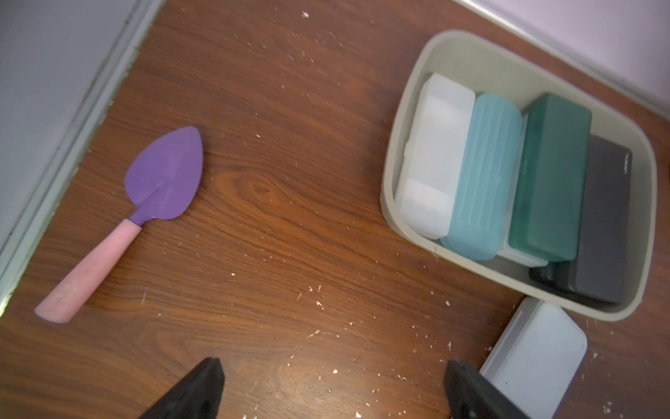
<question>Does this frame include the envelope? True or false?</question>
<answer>False</answer>
